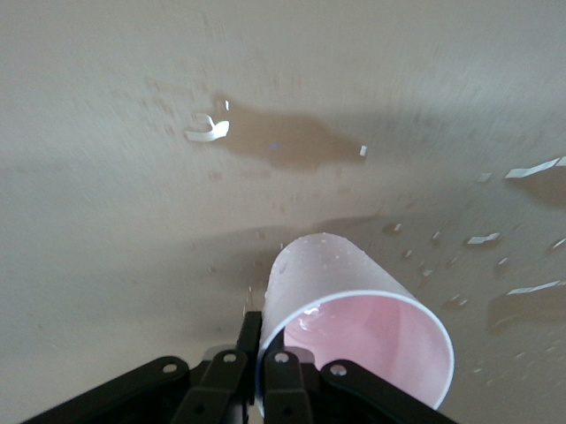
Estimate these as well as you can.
depth reading for point 136,29 - 0.205 metres
shallower of point 484,374 and point 65,194 - point 65,194
point 321,49 observed depth - 0.209 metres
d(point 118,253, point 321,49) - 0.191 metres
spatial distance point 484,374 to point 136,29 - 0.345 metres
depth of point 483,208 - 0.234 metres
